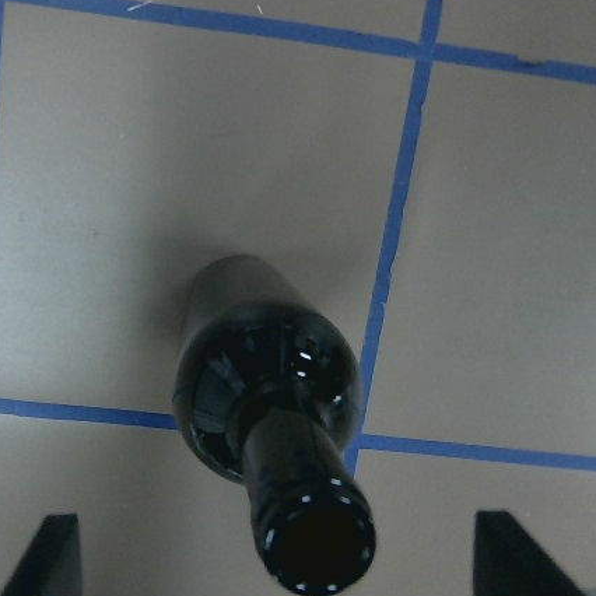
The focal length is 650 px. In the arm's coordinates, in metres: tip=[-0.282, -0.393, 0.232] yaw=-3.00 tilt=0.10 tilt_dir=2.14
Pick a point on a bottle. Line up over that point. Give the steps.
Bottle: at (269, 403)
Where the gripper would land: (272, 526)
Gap right in the picture ≈ 0.005 m
Gap up in the picture ≈ 0.011 m
Picture right, in the arm's axes = (cos(yaw), sin(yaw)) = (cos(-3.00), sin(-3.00)) = (-0.990, -0.141)
Picture up, in the arm's axes = (-sin(yaw), cos(yaw)) = (0.141, -0.990)
Move = gap right · picture right + gap up · picture up = 0.005 · (-0.990, -0.141) + 0.011 · (0.141, -0.990) = (-0.003, -0.012) m
New position = tip + move = (-0.282, -0.393) + (-0.003, -0.012) = (-0.285, -0.405) m
Length of the move = √((-0.003)² + (-0.012)²) = 0.012 m
Lined up already (within 0.02 m)? 0.012 < 0.02, so yes
